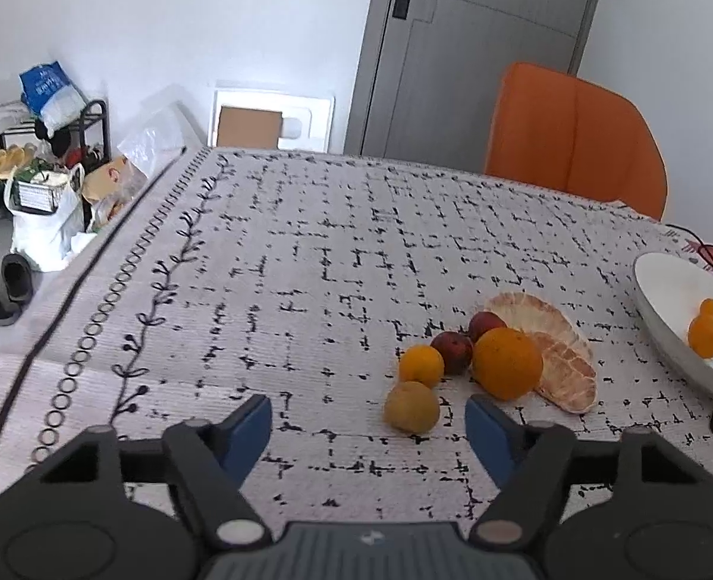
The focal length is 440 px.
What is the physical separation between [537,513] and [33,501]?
0.283 feet

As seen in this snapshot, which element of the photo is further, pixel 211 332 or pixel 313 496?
pixel 211 332

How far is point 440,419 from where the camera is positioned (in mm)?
228

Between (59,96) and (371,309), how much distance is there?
1705 mm

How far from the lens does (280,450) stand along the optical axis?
197 millimetres

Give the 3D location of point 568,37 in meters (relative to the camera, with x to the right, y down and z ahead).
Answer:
(0.855, -1.038, 1.446)

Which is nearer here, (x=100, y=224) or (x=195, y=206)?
(x=195, y=206)

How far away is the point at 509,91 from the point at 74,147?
1.61 meters

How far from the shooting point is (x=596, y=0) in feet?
4.33

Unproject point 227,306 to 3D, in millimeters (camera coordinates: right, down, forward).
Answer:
(-79, 10, 265)

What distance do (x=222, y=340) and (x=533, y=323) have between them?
8.00 inches

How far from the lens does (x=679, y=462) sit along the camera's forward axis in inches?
2.68

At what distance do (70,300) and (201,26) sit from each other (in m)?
1.55

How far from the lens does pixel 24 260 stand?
1.27 metres

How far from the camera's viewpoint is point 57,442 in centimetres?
17.0

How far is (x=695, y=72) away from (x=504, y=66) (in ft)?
2.58

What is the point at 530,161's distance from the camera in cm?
73.4

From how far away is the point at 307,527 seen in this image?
0.06m

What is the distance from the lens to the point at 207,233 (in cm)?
33.6

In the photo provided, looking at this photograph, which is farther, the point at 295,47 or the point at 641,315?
the point at 295,47

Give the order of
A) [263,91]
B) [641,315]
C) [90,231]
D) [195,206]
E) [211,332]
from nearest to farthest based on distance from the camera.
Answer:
[211,332], [641,315], [195,206], [90,231], [263,91]

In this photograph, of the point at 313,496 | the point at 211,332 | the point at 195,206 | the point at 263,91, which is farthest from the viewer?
the point at 263,91

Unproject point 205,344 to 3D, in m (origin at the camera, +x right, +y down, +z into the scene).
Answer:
(-0.086, 0.031, 0.240)
